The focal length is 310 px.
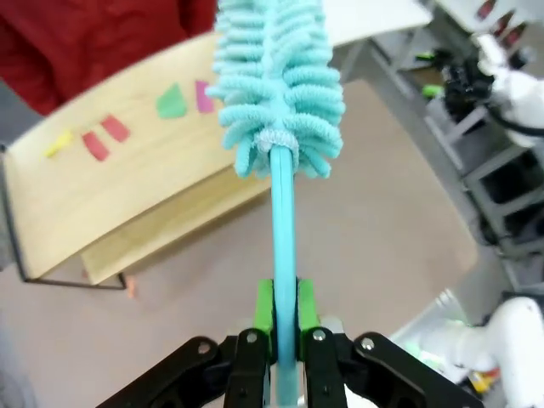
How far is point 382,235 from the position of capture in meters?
0.70

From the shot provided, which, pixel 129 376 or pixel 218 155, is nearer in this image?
pixel 218 155

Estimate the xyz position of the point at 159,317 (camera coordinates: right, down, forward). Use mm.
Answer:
(-249, 231, 601)

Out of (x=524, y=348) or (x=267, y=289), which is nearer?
(x=267, y=289)

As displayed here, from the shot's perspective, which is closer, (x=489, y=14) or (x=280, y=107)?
(x=280, y=107)

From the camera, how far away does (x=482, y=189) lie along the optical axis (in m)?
1.64

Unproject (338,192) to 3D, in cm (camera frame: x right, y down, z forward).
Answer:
(14.8, -4.0, 71.5)

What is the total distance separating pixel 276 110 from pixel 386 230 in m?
0.64

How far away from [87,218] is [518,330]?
2.438 feet

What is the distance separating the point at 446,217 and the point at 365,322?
35.3 cm

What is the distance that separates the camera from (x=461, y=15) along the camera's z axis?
1176 millimetres

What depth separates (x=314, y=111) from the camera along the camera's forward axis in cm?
13.3

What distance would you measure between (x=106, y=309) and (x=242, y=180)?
424 millimetres

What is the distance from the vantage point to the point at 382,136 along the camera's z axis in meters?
0.77

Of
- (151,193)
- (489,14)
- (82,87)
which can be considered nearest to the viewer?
(151,193)

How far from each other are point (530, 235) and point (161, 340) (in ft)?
7.09

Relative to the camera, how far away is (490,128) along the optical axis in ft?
6.40

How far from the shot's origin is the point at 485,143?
189.9cm

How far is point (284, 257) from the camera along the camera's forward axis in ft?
0.40

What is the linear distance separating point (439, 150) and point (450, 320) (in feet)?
4.66

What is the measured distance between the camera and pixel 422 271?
0.69 m

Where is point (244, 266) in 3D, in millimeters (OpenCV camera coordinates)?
(-67, 122, 648)

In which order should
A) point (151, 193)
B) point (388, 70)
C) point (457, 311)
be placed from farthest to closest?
point (388, 70)
point (457, 311)
point (151, 193)
